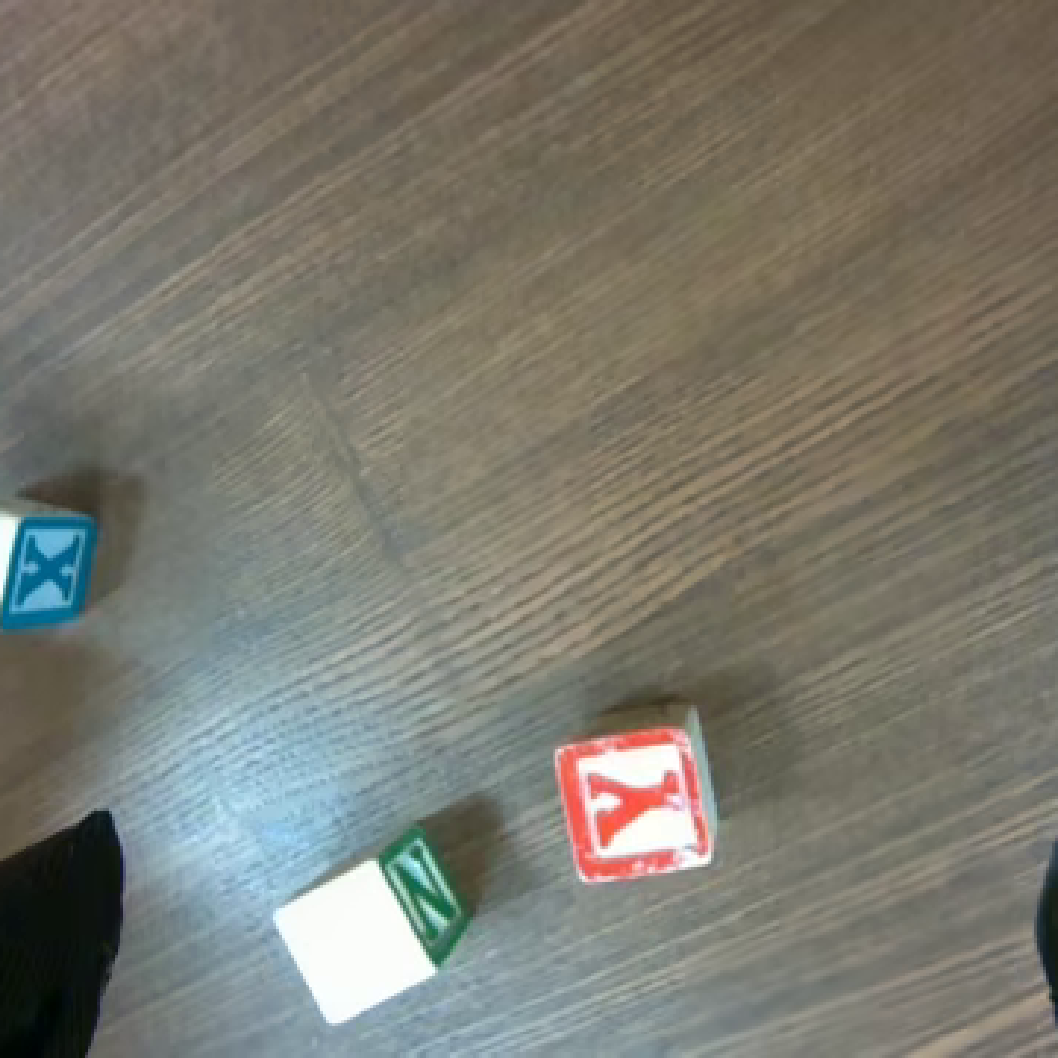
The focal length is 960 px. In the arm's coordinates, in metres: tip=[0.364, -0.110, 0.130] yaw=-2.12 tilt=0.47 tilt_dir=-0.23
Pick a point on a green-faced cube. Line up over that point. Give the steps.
Green-faced cube: pixel (371, 924)
Going straight down, the gripper lands at: (676, 678)
Error right in the picture ≈ -0.068 m
Error up in the picture ≈ -0.054 m
Picture right, in the arm's axes = (cos(yaw), sin(yaw)) = (cos(-2.12), sin(-2.12)) = (-0.522, -0.853)
Picture up, in the arm's axes = (-sin(yaw), cos(yaw)) = (0.853, -0.522)
Move = error right * picture right + error up * picture up = -0.068 * (-0.522, -0.853) + (-0.054) * (0.853, -0.522) = (-0.011, 0.086) m
Target = tip + move = (0.364, -0.110) + (-0.011, 0.086) = (0.353, -0.024) m
Length of the move = sqrt((-0.011)^2 + 0.086^2) = 0.087 m
Lined up before moving (within 0.02 m)? 0.087 >= 0.02, so no
